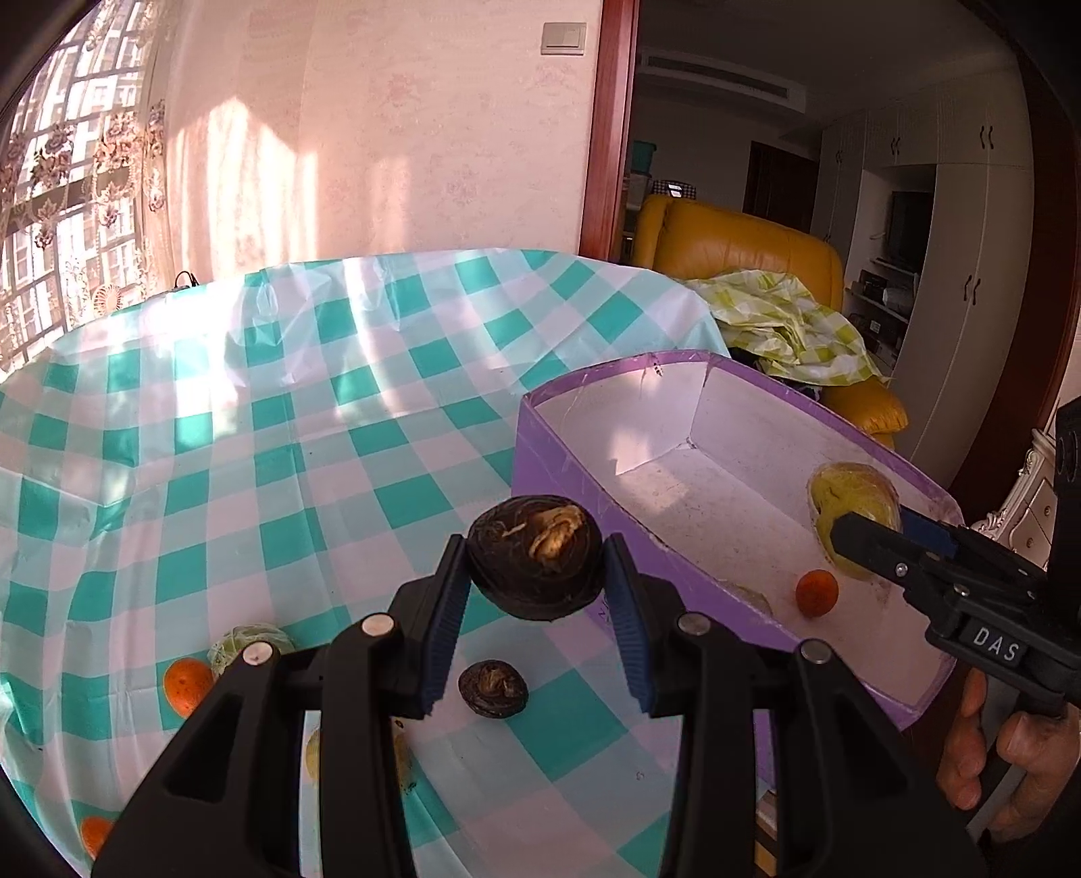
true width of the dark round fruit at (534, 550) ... 4 centimetres.
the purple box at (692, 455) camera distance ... 44 centimetres.
